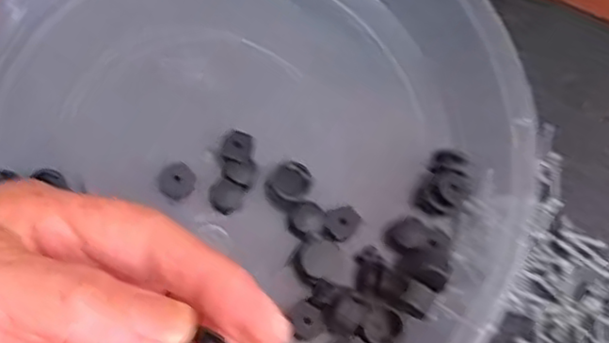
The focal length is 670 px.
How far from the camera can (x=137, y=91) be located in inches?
10.90

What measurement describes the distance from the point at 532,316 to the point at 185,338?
164 millimetres

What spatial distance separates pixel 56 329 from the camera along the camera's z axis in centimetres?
15.7

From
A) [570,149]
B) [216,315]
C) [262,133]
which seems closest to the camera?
[216,315]

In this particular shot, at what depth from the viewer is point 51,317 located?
157mm

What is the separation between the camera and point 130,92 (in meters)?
0.275

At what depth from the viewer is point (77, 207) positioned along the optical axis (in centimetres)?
18.4

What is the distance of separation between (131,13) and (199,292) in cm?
14.9

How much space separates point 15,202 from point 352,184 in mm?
152

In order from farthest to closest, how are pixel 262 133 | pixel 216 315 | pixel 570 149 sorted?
pixel 570 149 → pixel 262 133 → pixel 216 315

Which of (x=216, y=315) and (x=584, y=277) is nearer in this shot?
(x=216, y=315)

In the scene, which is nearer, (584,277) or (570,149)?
(584,277)

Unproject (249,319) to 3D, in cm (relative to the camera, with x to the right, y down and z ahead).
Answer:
(-1.5, 3.8, 17.3)

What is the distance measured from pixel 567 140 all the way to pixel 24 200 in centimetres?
24.3

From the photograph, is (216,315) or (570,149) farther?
(570,149)

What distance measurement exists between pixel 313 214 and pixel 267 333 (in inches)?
4.10

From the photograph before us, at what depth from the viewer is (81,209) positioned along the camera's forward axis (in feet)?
0.602

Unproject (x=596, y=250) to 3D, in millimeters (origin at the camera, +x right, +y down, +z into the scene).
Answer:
(114, 32, 299)

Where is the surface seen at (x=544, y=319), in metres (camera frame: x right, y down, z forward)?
(0.092, 0.059, 0.290)

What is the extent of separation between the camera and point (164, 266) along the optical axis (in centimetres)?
17.8

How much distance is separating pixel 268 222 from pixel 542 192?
4.45 inches

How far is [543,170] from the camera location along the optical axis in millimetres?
305

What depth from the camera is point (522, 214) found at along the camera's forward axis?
0.294 metres
